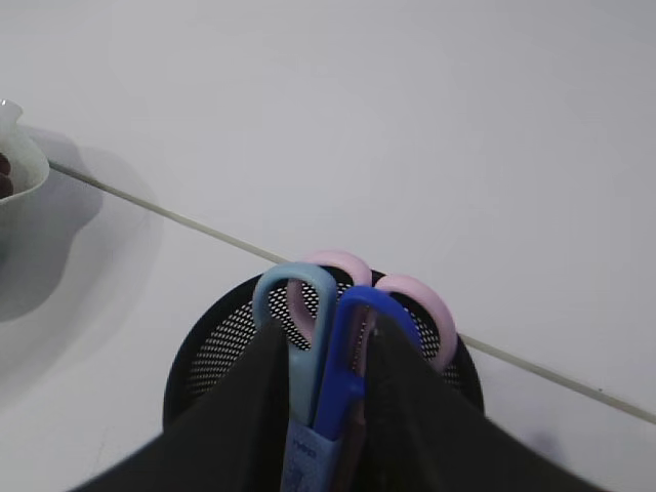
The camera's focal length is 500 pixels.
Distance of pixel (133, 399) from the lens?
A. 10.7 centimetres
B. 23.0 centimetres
B
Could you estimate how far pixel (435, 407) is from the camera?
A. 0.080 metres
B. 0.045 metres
A
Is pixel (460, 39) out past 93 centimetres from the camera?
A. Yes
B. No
B
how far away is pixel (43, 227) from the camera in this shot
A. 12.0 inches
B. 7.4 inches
A
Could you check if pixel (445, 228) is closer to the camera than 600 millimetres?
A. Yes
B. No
A
